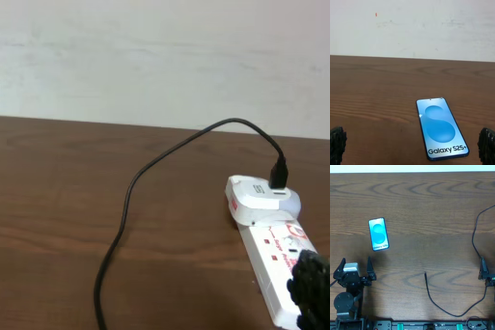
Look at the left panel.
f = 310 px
Prompt: How far is the power strip at (270, 261) beyond where the jaws currently end, along the gripper axis?
Response: 0.159 meters

Prompt: How far must I translate sideways so my jaws align with the power strip at (270, 261)?
Response: Right: 0.133 meters

